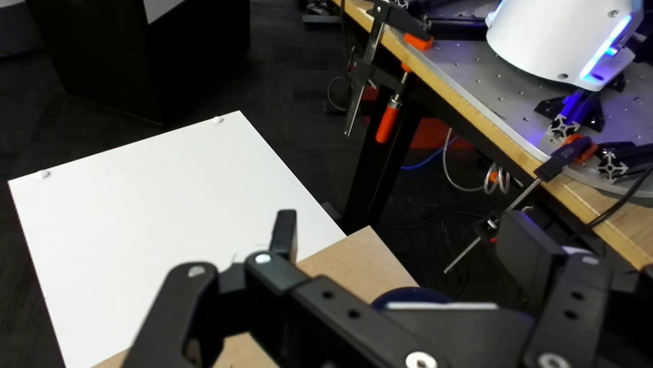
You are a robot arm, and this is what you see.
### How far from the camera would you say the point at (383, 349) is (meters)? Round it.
The depth is 0.07 meters.

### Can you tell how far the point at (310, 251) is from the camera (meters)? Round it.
I'd say 0.43 meters.

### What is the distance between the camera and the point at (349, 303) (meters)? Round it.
It's 0.09 meters away.

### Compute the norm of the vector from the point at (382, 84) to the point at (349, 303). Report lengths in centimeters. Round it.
Straight line: 55 centimeters.

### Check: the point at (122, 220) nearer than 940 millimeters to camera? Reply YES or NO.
YES.

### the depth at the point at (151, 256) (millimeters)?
Its depth is about 403 millimeters.

